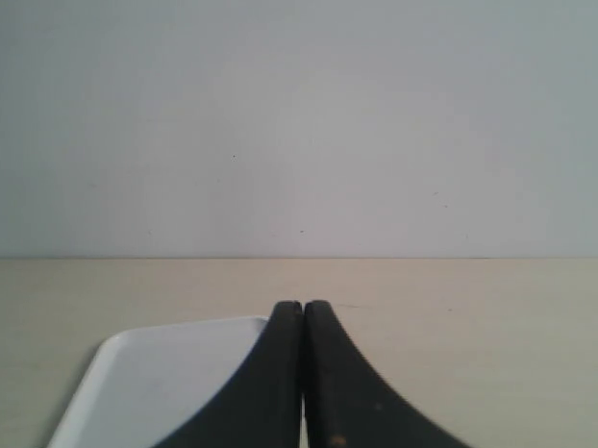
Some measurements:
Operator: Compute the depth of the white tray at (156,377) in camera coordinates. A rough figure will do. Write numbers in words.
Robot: four hundred ninety-one millimetres
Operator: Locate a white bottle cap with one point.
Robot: not in this picture
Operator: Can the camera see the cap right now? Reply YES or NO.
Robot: NO
